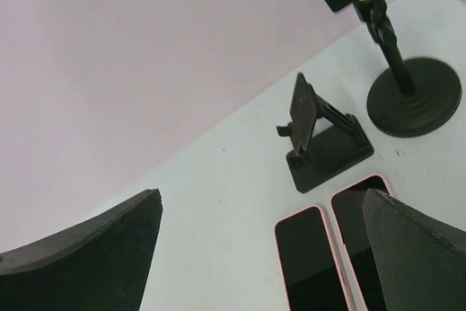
Prompt: Should a rope on the pink-cased phone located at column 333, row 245 be pulled leftwards to centre it in the frame?
Response: yes

Prompt: Which side, left or right, should the arm veer to deliberately nudge the pink-cased phone?
Response: right

